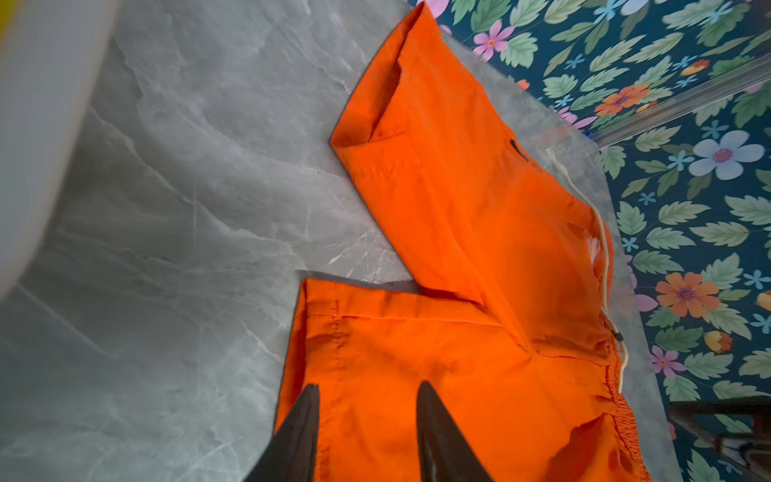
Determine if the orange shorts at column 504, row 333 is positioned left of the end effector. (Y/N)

N

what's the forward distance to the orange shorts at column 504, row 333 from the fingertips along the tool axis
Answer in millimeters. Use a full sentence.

Moving straight along its axis, the tool tip reaches the level of the orange shorts at column 504, row 333 after 125 mm.

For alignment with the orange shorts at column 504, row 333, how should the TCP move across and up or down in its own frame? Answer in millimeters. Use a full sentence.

The alignment correction needed for the orange shorts at column 504, row 333 in gripper coordinates is 127 mm to the right and 94 mm down.

